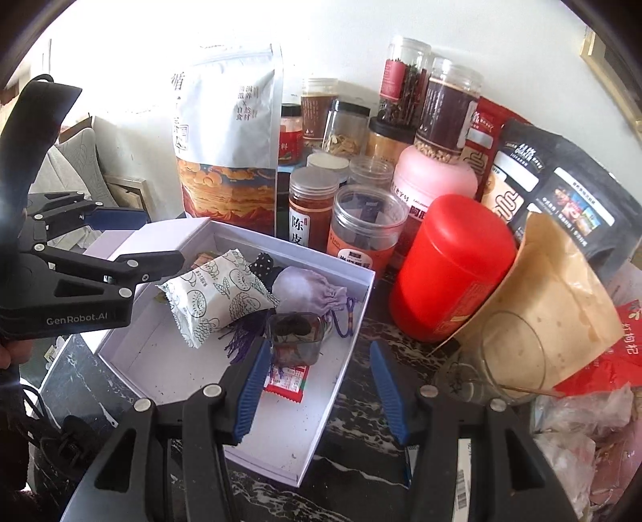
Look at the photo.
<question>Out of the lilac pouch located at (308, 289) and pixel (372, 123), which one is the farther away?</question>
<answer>pixel (372, 123)</answer>
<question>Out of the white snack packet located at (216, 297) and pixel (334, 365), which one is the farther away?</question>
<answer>pixel (334, 365)</answer>
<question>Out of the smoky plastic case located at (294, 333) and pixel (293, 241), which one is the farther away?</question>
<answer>pixel (293, 241)</answer>
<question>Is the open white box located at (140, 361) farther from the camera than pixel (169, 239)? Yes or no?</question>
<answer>No</answer>
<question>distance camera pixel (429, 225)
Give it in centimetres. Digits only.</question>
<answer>21</answer>
